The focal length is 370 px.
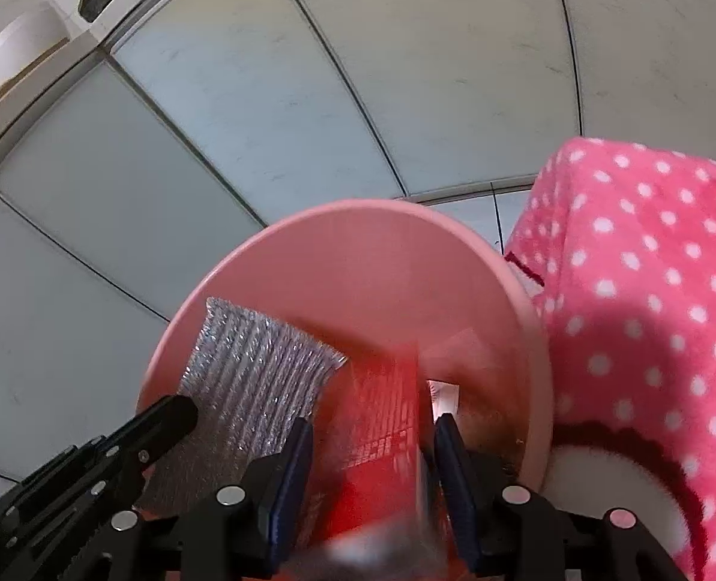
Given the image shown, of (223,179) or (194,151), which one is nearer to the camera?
(194,151)

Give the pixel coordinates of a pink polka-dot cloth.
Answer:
(696, 319)

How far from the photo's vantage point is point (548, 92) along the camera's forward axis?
0.512 metres

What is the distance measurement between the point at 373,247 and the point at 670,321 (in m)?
0.147

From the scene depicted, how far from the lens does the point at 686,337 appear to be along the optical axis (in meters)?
0.088

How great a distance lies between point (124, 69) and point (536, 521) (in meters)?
0.834

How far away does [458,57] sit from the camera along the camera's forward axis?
499mm

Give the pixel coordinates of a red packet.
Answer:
(381, 415)

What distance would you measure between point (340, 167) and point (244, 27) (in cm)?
35.3

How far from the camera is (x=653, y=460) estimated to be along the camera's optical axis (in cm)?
7.6

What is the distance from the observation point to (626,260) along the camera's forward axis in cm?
11.2

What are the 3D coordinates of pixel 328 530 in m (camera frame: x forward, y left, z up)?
(0.090, 0.009, -0.068)

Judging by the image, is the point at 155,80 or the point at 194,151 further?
the point at 194,151

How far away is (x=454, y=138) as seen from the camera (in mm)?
642

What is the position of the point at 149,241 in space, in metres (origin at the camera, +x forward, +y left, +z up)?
(0.588, 0.375, 0.096)

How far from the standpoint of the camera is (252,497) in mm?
76

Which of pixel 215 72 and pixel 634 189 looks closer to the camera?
pixel 634 189

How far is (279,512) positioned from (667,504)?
112 millimetres

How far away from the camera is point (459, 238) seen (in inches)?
6.01
